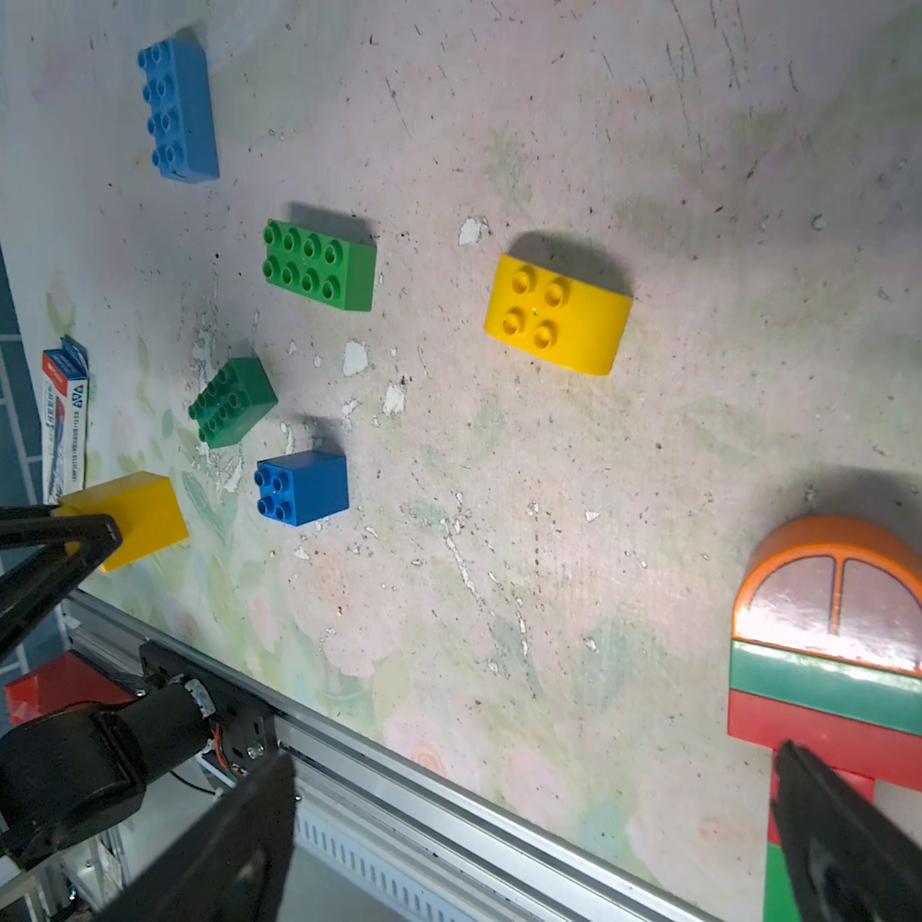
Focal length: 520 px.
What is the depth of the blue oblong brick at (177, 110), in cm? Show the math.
Actual span ≈ 3.7 cm
Edges: (151, 115), (211, 106)
Span in pixels = √((211 - 151)² + (115 - 106)²) = 61 px
Distance from the camera = focal length × actual span / span in pixels = 520 × 3.7 / 61 = 31.5 cm
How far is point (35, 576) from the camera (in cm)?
21.7
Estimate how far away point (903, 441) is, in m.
0.178
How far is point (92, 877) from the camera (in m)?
0.833
